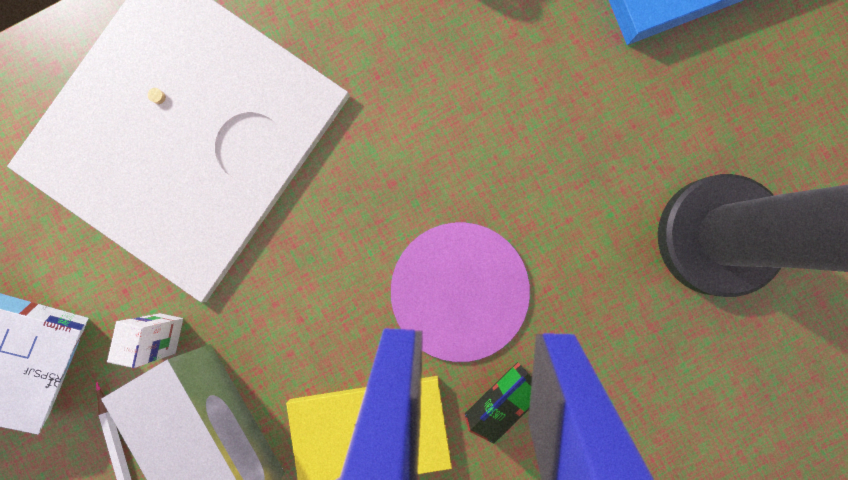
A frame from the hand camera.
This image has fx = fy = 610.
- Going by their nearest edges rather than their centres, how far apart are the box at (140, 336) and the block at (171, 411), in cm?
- Around 0.7 centimeters.
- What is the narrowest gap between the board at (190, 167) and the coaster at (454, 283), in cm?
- Around 10.2 centimeters.
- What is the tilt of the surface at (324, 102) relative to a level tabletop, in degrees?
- Around 0°.
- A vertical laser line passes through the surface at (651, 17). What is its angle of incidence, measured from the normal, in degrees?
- Around 0°.
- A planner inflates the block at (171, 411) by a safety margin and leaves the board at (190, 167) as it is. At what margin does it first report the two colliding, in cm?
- Around 3.2 centimeters.
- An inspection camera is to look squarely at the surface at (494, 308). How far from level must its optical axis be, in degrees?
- Around 90°.
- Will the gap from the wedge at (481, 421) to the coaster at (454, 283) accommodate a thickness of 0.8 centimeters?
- Yes.
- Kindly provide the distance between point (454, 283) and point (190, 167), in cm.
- Around 21.6 centimeters.
